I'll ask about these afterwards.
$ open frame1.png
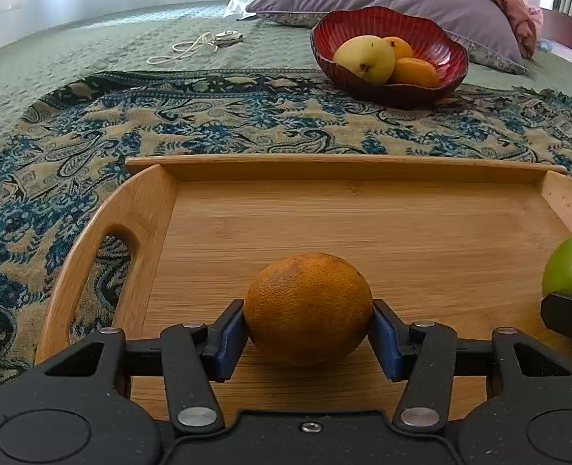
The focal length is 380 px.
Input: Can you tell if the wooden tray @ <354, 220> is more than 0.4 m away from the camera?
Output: no
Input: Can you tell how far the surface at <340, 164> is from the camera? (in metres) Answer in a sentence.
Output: The camera is 0.266 m from the surface at <340, 164>.
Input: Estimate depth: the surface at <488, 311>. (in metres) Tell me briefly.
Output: About 0.183 m from the camera.
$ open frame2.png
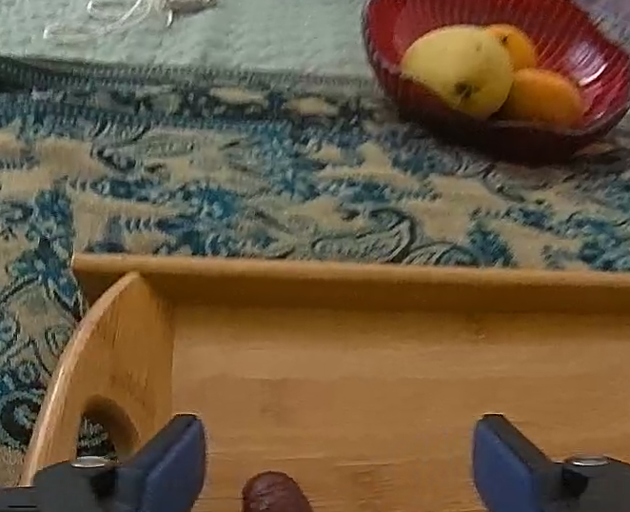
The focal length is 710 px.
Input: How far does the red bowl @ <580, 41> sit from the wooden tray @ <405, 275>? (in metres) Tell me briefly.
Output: Around 0.359 m.
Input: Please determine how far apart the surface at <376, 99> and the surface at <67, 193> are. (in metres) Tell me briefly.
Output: 0.247 m or so.
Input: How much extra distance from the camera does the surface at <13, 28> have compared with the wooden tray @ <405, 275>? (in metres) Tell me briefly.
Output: Roughly 0.333 m.
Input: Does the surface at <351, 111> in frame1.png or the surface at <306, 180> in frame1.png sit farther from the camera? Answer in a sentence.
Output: The surface at <351, 111> in frame1.png is farther.
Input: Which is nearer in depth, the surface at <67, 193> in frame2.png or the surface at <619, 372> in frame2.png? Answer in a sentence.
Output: The surface at <619, 372> in frame2.png is the nearer one.
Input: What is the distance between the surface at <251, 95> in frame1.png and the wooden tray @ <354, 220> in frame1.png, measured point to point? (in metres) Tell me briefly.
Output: Around 0.242 m, point to point.
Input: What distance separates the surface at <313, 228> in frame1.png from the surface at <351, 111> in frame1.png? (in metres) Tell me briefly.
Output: Roughly 0.213 m in a straight line.
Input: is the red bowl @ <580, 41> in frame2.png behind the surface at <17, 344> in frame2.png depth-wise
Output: yes
